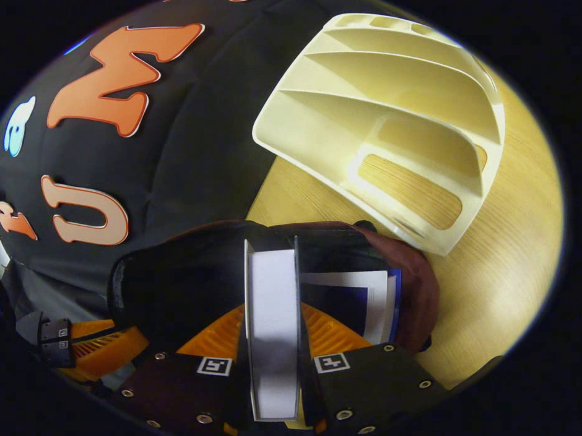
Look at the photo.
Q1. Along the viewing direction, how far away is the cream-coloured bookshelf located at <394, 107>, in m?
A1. Its depth is about 0.111 meters.

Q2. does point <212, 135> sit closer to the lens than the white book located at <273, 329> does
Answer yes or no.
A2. no

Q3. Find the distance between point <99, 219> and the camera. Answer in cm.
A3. Its depth is about 34.7 centimeters.

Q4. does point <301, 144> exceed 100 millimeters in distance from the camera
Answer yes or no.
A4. yes

